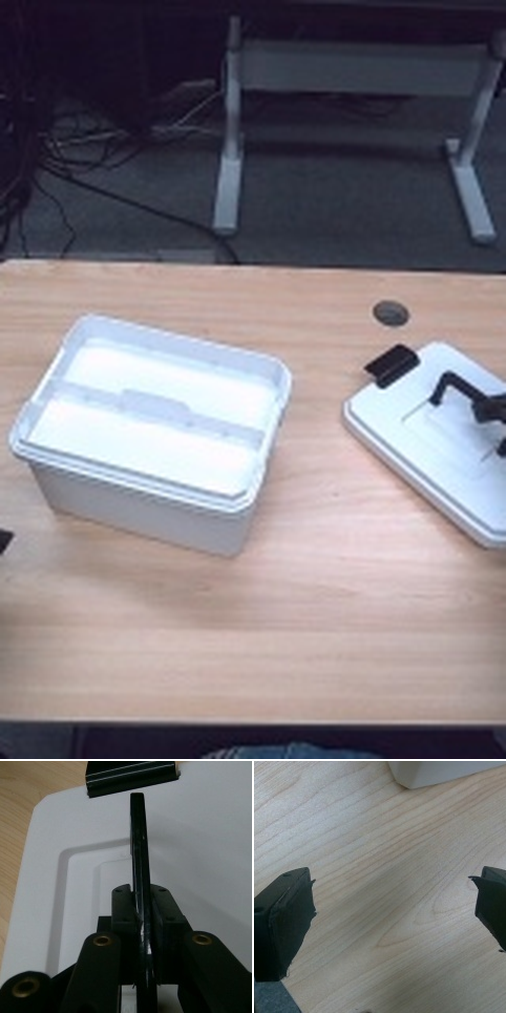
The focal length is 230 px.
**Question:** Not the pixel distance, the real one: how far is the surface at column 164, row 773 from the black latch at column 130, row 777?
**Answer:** 0.9 inches

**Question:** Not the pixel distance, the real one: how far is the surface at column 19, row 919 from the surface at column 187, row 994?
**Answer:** 5.0 inches

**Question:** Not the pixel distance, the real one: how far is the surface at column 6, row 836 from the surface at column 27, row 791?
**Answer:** 2.2 inches

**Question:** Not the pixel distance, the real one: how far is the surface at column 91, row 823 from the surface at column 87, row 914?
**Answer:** 2.7 inches

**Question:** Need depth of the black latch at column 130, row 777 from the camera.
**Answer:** 6.5 inches

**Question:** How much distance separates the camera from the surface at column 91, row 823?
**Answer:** 6.6 inches

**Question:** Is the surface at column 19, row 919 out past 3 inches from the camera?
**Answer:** Yes

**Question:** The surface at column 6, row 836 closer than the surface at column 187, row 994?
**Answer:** No

